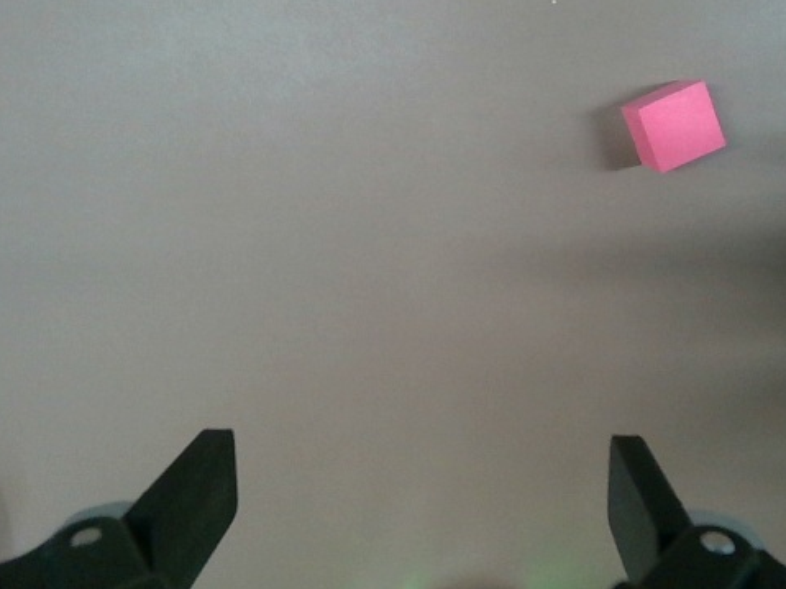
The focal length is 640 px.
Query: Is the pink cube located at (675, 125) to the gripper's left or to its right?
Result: Right, I think.
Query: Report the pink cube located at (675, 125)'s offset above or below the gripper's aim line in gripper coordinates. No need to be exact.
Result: It's 12 centimetres up.
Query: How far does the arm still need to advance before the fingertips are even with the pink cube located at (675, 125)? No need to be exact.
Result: Still 38 centimetres.
